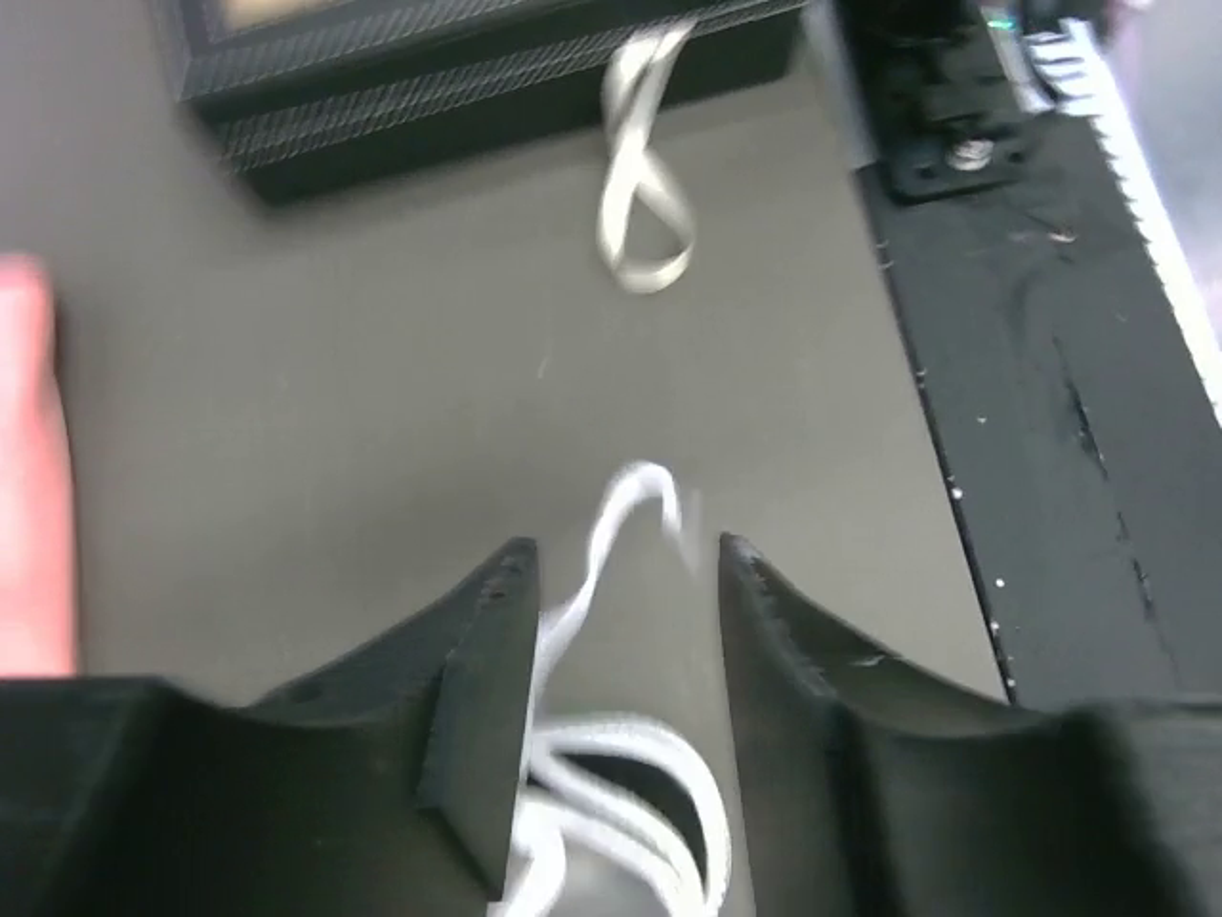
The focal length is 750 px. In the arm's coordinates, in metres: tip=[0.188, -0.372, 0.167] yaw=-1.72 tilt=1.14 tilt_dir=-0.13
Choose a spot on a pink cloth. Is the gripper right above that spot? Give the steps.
Pink cloth: at (35, 476)
Going straight down, the gripper lands at: (644, 610)
Offset right in the picture ≈ -0.232 m
Offset up in the picture ≈ 0.047 m
Picture right, in the arm's axes = (cos(yaw), sin(yaw)) = (cos(-1.72), sin(-1.72)) = (-0.149, -0.989)
Picture up, in the arm's axes = (-sin(yaw), cos(yaw)) = (0.989, -0.149)
Move = offset right * picture right + offset up * picture up = -0.232 * (-0.149, -0.989) + 0.047 * (0.989, -0.149) = (0.081, 0.222) m
New position = tip + move = (0.188, -0.372) + (0.081, 0.222) = (0.269, -0.150) m
Distance to move = sqrt(0.081^2 + 0.222^2) = 0.236 m
Lined up (within 0.02 m)? 0.236 >= 0.02, so no
